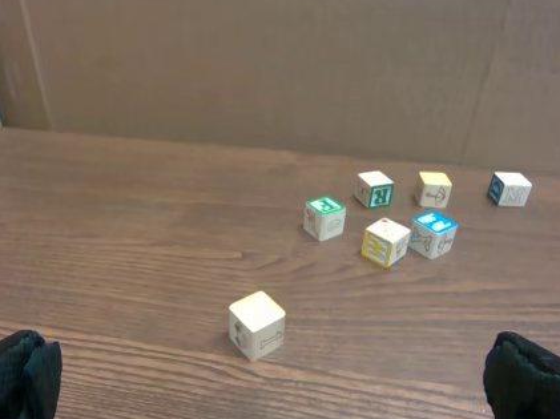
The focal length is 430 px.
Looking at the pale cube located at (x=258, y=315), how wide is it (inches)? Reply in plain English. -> The real-world width of the pale cube located at (x=258, y=315) is close to 1.7 inches.
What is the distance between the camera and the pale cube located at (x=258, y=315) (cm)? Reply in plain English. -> From where the picture was taken, the pale cube located at (x=258, y=315) is about 29.6 centimetres away.
